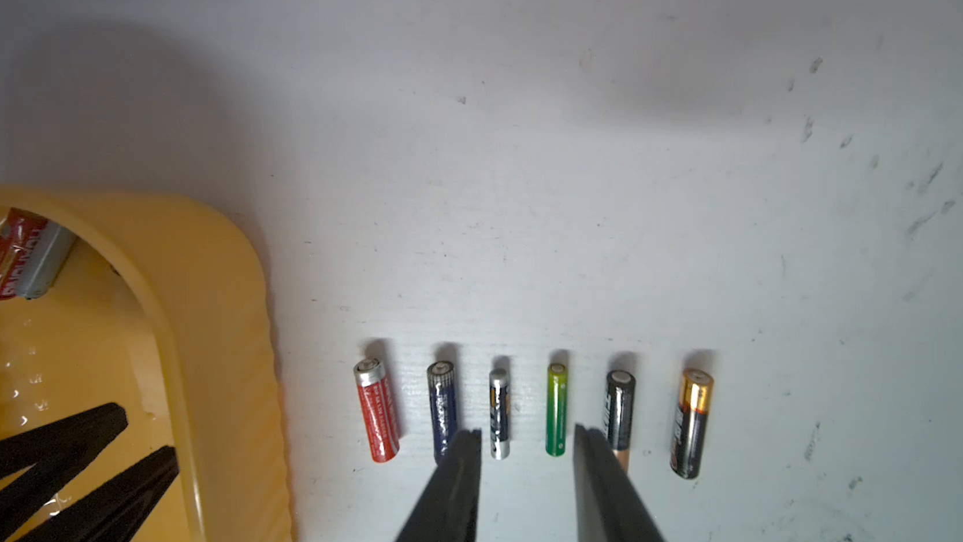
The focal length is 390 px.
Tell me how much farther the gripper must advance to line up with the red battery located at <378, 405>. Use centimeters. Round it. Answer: 7 cm
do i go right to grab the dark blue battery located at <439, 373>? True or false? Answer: false
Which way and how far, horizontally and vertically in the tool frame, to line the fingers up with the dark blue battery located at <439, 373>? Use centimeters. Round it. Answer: left 4 cm; down 5 cm
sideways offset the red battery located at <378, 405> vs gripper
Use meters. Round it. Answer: left 0.07 m
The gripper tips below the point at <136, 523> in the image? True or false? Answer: false
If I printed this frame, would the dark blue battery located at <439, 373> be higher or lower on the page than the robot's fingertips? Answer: higher
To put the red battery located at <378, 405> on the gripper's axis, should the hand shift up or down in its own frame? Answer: down
